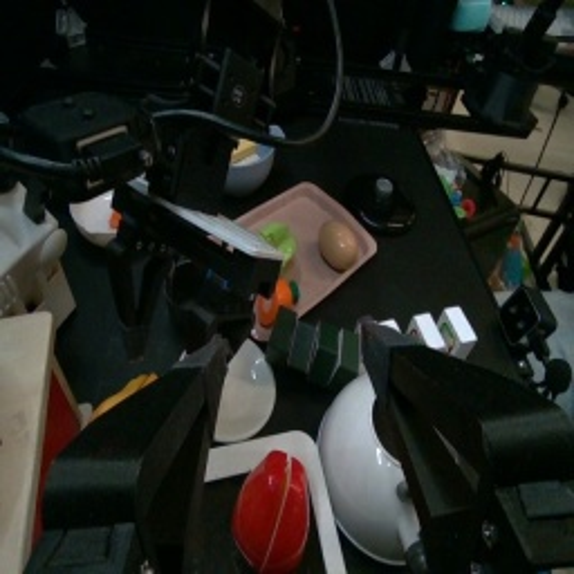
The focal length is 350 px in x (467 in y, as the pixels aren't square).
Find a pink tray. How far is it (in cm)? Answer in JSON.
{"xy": [303, 207], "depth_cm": 45.9}
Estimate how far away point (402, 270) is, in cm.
42.2
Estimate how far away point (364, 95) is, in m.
0.64
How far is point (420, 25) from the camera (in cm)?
64.7
